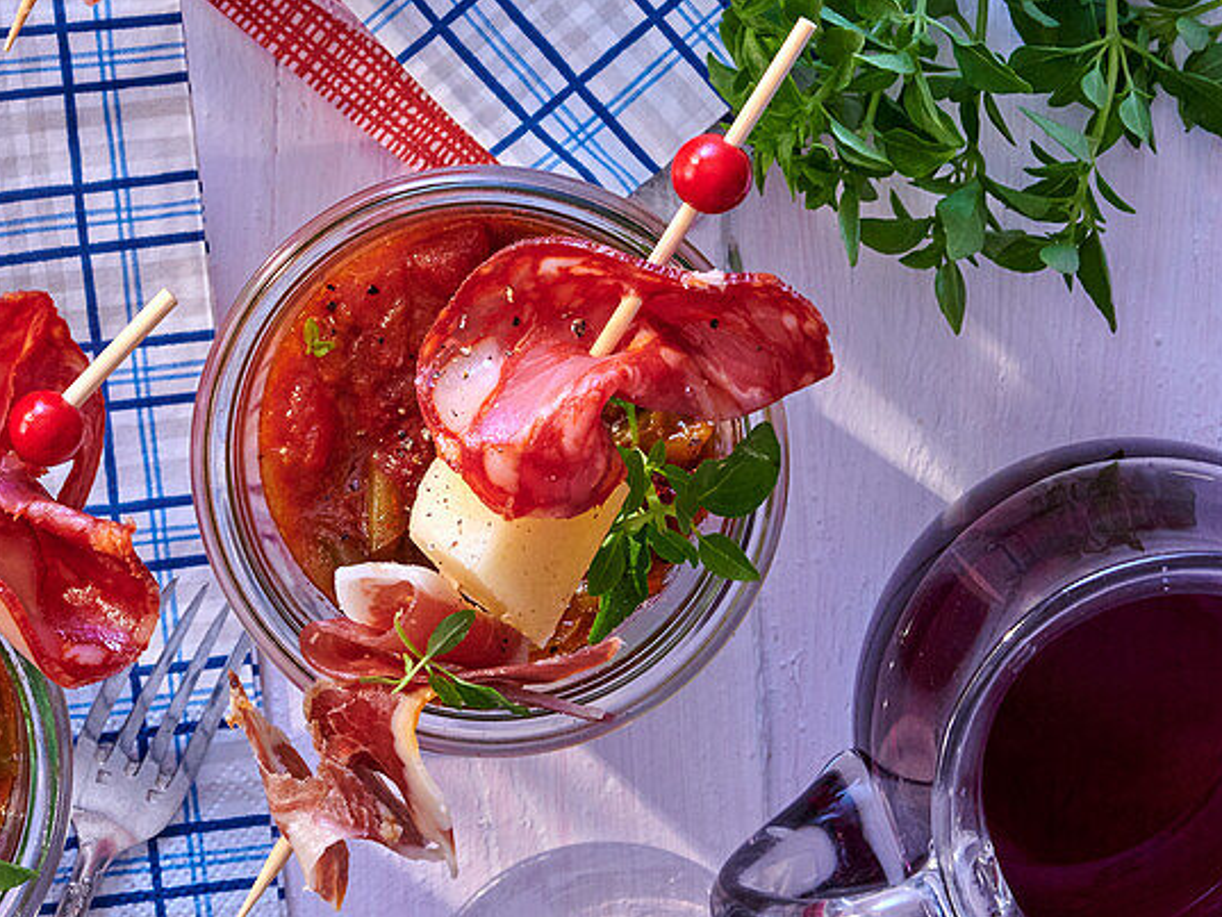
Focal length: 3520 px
- How far away from the viewer does the wooden skewer located at (624, 315) sit? Report lengths in cm.
- ~50.3 cm
- Give the depth of the spot at pixel (397, 98) relative to the camera. Report lengths in cm.
- ~58.2 cm
- How far away from the viewer does the spot at pixel (438, 658) sit? Report lengths in cm.
- ~52.0 cm
- Tell me the distance from the viewpoint to the spot at pixel (551, 267). Report lengths in cm.
- ~51.8 cm
- Give the depth of the spot at pixel (622, 103) relative to the camera. Report lengths in cm.
- ~57.0 cm
- Report the point-to-point distance between the wooden skewer located at (624, 315) and the spot at pixel (622, 103). Report lengths in cm.
- ~7.3 cm
- Compute the norm of the vector from the spot at pixel (438, 658) to the spot at pixel (397, 98). Report lengths in cm.
- ~10.2 cm
